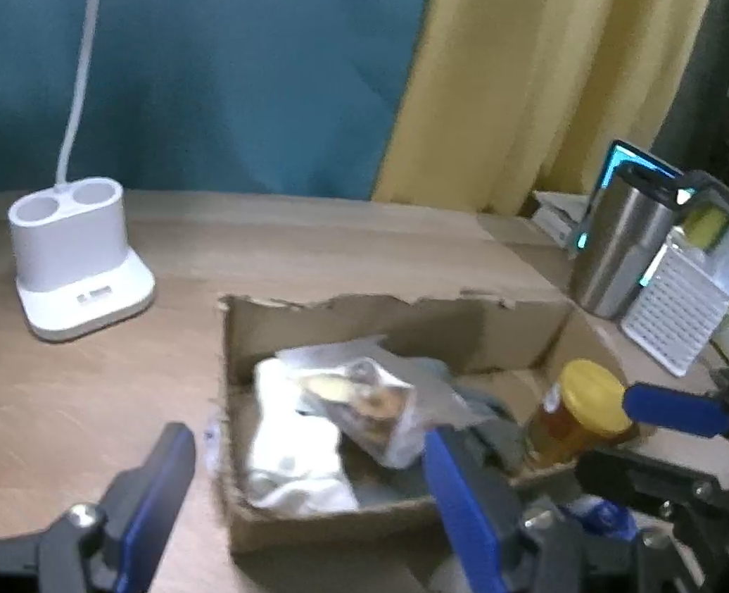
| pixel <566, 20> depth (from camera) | 410 mm. |
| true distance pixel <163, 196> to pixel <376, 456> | 374 mm. |
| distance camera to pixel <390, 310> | 253 mm. |
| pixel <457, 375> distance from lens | 306 mm. |
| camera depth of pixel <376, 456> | 188 mm. |
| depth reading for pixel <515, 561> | 67 mm. |
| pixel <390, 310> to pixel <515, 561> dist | 191 mm. |
